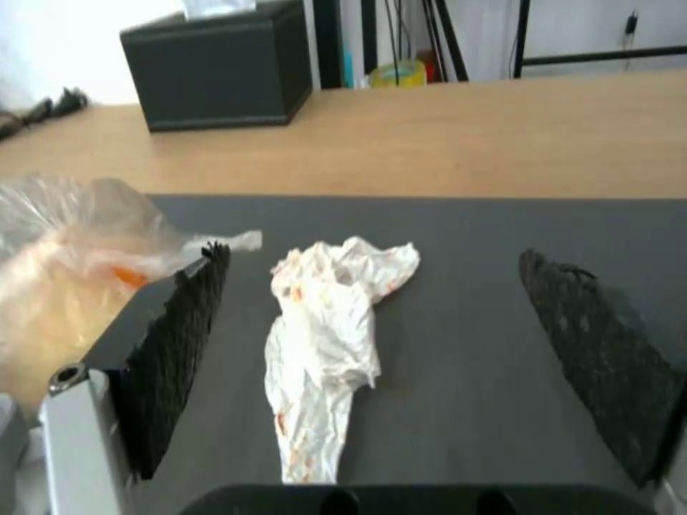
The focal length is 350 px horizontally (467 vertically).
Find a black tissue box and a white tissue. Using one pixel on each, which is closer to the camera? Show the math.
Black tissue box: at (235, 70), depth ≈ 40.5 cm
White tissue: at (320, 352), depth ≈ 14.7 cm
Comparison: 14.7 < 40.5
Closer: white tissue
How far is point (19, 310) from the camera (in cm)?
13.3
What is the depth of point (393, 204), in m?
0.26
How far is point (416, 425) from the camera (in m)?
0.14
